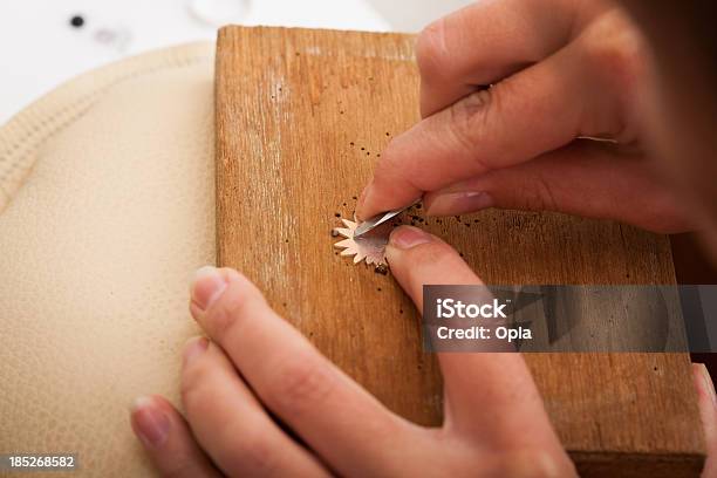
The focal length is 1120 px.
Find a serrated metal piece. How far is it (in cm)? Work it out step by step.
Position in the image: (363, 244)
Edges: (334, 230), (384, 252)
Size in the image = √((384 − 334)² + (252 − 230)²) = 55 px
Real size ≈ 1.9 cm
Depth = focal length × real size ÷ size in the image = 1120 × 1.9 ÷ 55 = 38.7 cm
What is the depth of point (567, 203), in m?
0.383
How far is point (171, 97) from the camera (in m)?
0.443
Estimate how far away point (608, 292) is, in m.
0.388
